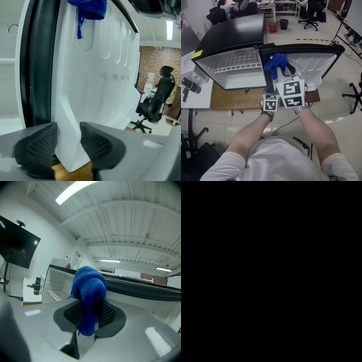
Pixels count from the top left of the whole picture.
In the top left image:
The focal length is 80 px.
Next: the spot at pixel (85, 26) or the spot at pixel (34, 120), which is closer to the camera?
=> the spot at pixel (34, 120)
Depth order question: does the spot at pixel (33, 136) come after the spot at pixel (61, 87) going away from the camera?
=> no
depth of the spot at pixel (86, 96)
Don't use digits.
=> fifteen centimetres
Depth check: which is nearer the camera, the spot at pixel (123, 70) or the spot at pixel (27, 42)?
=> the spot at pixel (27, 42)
